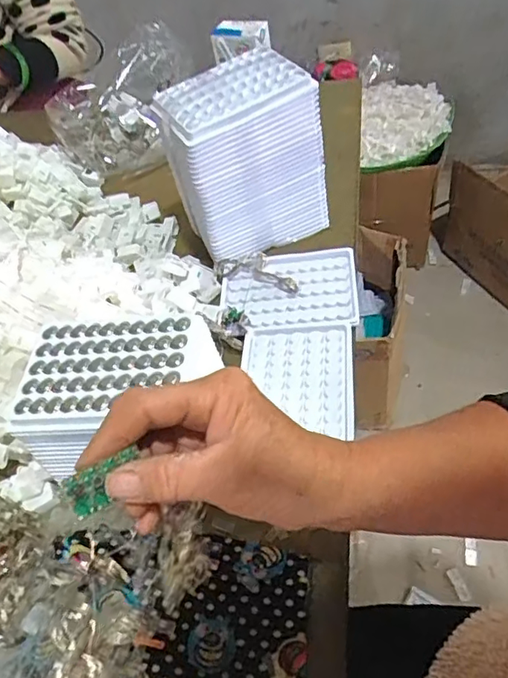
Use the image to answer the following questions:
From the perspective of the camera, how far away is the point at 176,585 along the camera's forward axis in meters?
0.372

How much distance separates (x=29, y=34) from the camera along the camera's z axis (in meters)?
0.998

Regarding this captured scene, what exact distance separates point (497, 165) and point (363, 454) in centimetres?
158.0

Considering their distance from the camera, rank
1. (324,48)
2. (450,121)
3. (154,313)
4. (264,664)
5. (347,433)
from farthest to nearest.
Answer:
1. (324,48)
2. (450,121)
3. (154,313)
4. (347,433)
5. (264,664)

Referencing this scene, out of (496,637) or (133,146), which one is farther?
(133,146)

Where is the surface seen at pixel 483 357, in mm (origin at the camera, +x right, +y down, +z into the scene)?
(543, 43, 1289)

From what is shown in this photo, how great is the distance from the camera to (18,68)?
0.963 metres

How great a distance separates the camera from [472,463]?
289mm

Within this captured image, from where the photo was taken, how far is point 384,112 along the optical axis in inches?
53.65

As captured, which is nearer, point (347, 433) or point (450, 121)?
point (347, 433)

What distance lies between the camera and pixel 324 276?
526 millimetres

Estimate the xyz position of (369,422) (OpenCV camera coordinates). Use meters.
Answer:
(0.247, 0.178, 1.158)

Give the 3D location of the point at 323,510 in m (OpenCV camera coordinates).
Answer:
(0.034, 0.083, 0.263)

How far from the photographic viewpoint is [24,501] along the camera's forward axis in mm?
426

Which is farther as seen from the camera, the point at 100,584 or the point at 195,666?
the point at 100,584

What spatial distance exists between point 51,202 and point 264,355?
0.367 m

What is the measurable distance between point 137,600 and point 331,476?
0.196m

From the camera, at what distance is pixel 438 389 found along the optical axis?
1262 mm

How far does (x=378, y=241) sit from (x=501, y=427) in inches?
34.55

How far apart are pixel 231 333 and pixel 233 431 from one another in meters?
0.244

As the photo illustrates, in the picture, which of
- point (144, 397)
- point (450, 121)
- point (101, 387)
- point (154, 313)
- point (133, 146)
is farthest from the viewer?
point (450, 121)

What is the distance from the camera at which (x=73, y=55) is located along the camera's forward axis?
1.048m

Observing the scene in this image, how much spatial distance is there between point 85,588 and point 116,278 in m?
0.277
